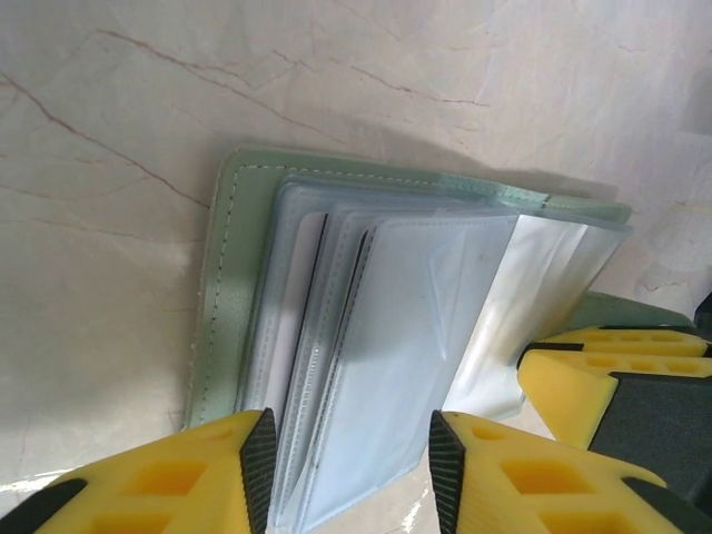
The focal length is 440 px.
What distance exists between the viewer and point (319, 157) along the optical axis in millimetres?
95

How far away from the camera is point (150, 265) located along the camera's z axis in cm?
8.6

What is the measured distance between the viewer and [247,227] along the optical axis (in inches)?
3.65

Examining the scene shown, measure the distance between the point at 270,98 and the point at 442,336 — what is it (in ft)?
0.276

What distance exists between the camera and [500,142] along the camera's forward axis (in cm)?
12.4

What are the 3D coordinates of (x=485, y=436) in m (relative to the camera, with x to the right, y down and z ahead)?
(0.024, 0.030, 0.076)

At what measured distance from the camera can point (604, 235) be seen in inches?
6.51

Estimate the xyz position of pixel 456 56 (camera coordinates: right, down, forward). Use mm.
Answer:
(26, -51, 104)

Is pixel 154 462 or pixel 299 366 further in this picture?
pixel 299 366

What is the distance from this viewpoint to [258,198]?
9.1 centimetres

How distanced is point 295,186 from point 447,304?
6.1 cm

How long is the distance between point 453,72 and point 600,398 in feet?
0.371

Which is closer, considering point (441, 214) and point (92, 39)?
point (92, 39)

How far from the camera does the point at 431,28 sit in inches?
3.80

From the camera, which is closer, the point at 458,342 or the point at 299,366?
the point at 299,366

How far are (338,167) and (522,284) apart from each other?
0.091 m

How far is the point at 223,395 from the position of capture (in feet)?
0.360

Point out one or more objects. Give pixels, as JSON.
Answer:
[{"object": "fanned clear sleeves", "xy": [401, 335]}]
